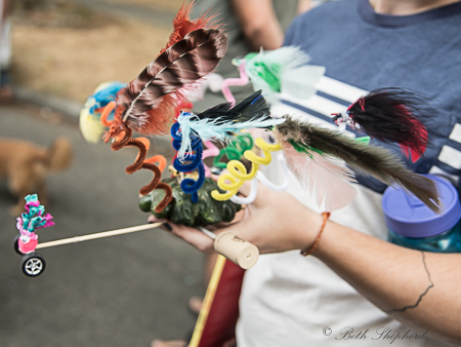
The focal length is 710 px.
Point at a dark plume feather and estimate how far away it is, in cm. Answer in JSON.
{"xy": [361, 158], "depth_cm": 69.6}
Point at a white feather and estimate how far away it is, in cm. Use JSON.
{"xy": [322, 178], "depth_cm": 73.1}
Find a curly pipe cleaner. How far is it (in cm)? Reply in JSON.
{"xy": [143, 165], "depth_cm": 73.9}
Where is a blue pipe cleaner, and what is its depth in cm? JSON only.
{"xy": [192, 165], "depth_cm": 73.9}
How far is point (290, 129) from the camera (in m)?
0.696
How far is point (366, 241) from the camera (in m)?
0.785
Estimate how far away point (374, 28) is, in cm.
89.4
